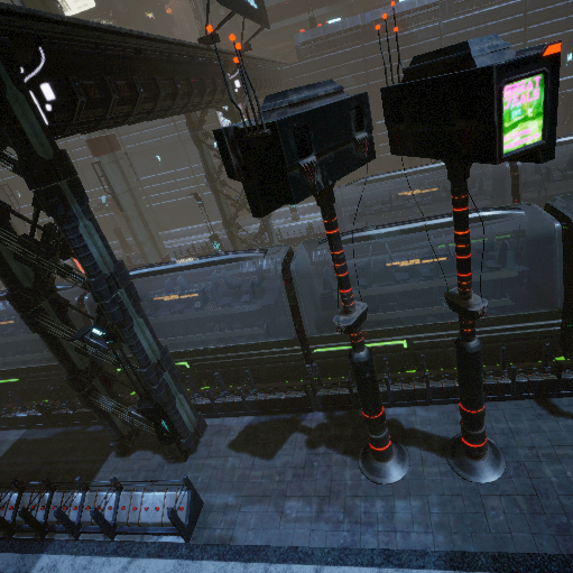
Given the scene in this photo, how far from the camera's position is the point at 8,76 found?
773 centimetres

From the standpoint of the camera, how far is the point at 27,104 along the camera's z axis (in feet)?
26.5

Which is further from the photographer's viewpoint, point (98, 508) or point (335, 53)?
point (335, 53)

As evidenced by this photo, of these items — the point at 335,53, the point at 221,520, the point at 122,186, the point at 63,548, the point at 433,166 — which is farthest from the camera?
the point at 335,53

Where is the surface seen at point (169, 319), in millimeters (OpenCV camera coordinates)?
(-4273, 1169, 13754)

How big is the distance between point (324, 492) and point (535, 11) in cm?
3405

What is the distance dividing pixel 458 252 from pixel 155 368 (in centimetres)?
890

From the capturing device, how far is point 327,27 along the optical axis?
27999mm

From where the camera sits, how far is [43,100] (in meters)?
8.63

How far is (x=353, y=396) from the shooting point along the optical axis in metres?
11.7

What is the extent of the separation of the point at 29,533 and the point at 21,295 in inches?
284

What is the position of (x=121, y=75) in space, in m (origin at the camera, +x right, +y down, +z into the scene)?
(-4.91, -6.35, 10.82)

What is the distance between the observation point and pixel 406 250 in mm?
17315

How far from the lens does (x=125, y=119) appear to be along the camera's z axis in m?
11.6

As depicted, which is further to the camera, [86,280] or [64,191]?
[86,280]

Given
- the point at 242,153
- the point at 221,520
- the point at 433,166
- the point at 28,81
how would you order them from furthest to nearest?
the point at 433,166 > the point at 221,520 > the point at 28,81 > the point at 242,153

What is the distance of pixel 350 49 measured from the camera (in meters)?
27.7

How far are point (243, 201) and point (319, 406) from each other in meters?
13.9

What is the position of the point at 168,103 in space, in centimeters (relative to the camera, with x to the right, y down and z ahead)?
(-431, -680, 1328)

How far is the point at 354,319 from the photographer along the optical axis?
7.69 m

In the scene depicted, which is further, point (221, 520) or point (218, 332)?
point (218, 332)

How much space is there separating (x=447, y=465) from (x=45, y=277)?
1231cm

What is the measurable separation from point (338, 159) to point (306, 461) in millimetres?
8798
